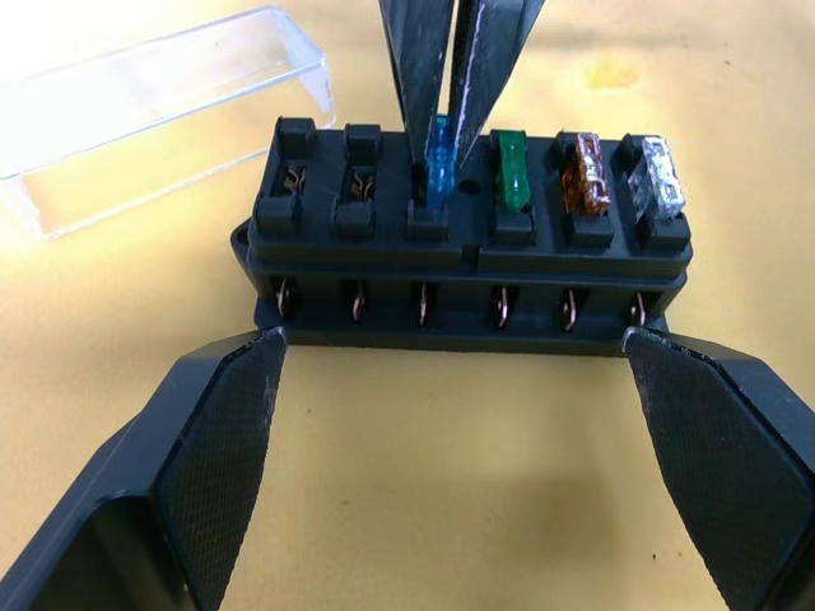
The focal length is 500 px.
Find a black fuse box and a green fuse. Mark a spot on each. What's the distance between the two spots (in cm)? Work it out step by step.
Black fuse box: pixel (347, 255), depth: about 10.3 cm
Green fuse: pixel (513, 183), depth: about 10.1 cm
Offset across the image: about 3.7 cm
Depth offset = 10.3 - 10.1 = 0.2 cm
Total distance = sqrt(offset across the image^2 + depth offset^2) = sqrt(3.7^2 + 0.2^2) = 3.7 cm
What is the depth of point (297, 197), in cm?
10.3
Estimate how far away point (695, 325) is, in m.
0.12
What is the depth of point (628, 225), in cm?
10.5
